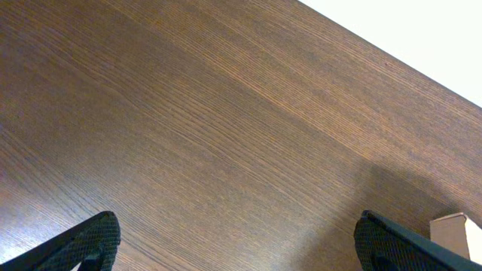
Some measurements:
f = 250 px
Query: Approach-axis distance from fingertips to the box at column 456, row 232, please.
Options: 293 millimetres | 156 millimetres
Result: 156 millimetres
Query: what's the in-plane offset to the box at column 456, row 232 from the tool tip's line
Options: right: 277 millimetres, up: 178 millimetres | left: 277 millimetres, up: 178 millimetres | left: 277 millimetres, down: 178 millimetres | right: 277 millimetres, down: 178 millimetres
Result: right: 277 millimetres, down: 178 millimetres
